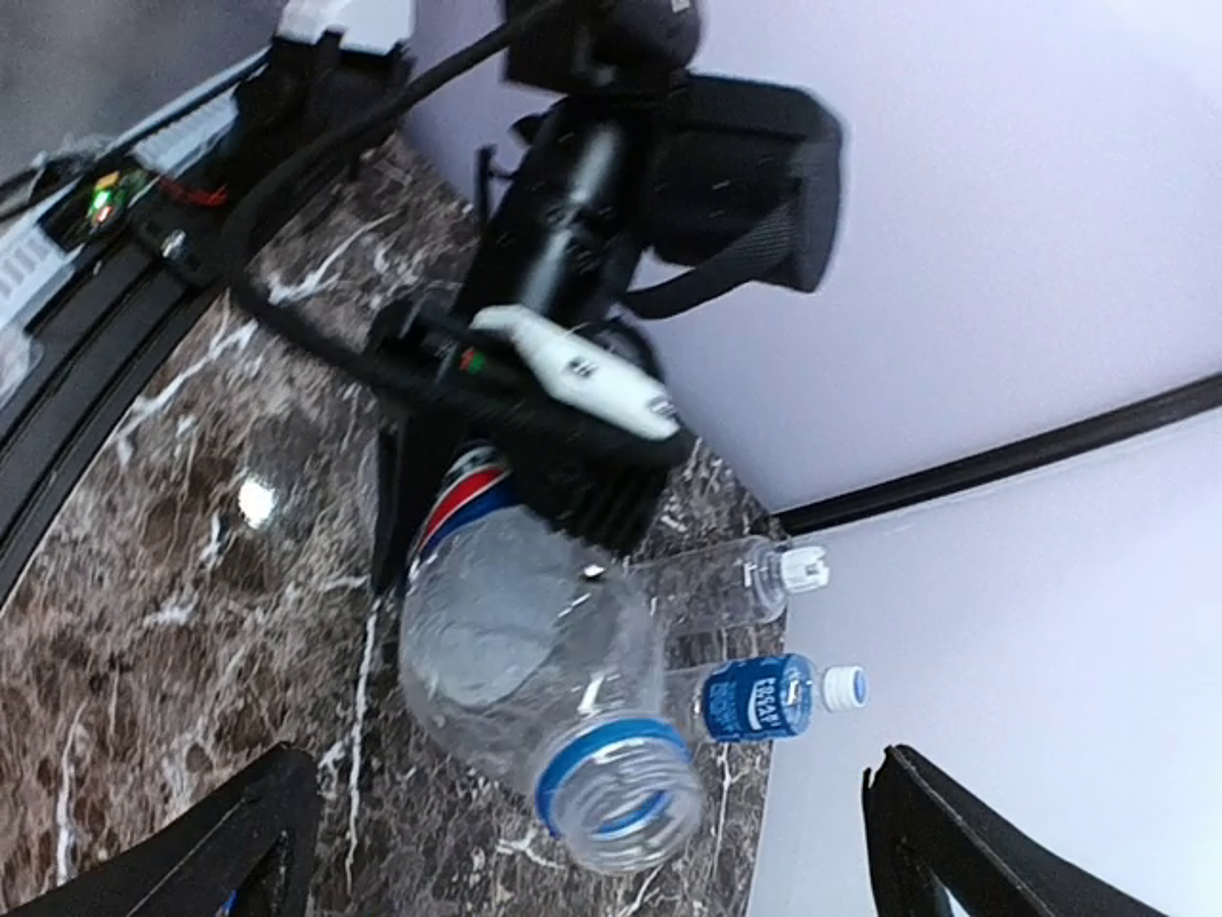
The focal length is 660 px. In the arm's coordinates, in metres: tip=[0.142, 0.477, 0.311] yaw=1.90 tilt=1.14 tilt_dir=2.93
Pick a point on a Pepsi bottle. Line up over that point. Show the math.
Pepsi bottle: pixel (506, 650)
Spot straight below the gripper: (171, 726)
Offset right in the picture: about 0.012 m
Offset up in the picture: about 0.028 m
Picture right, in the arm's axes = (cos(yaw), sin(yaw)) = (cos(1.90), sin(1.90)) = (-0.323, 0.946)
Picture up, in the arm's axes = (-sin(yaw), cos(yaw)) = (-0.946, -0.323)
Move = offset right * picture right + offset up * picture up = 0.012 * (-0.323, 0.946) + 0.028 * (-0.946, -0.323) = (-0.030, 0.002) m
New position = tip + move = (0.142, 0.477) + (-0.030, 0.002) = (0.112, 0.479) m
Distance to move = sqrt((-0.030)^2 + 0.002^2) = 0.030 m
Lined up already (within 0.02 m)? 0.030 >= 0.02, so no
